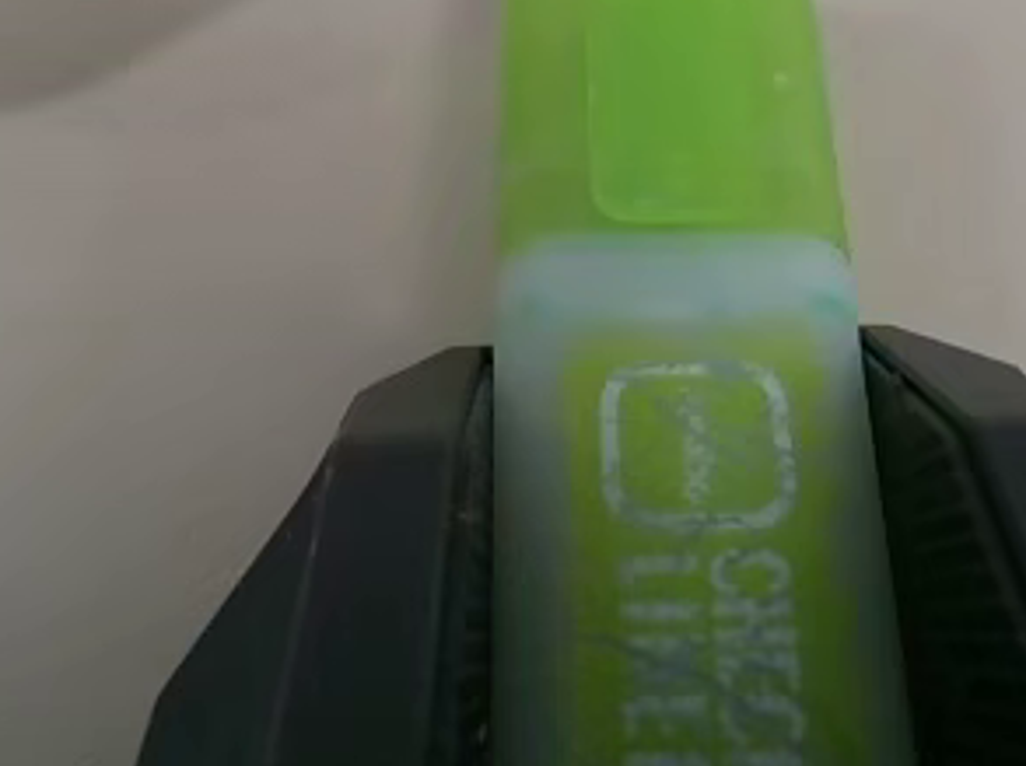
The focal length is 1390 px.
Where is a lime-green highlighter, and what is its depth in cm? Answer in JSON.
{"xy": [677, 344], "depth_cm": 8.5}
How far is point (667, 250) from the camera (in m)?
0.09
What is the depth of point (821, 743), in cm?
7.3
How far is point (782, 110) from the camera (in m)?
0.10
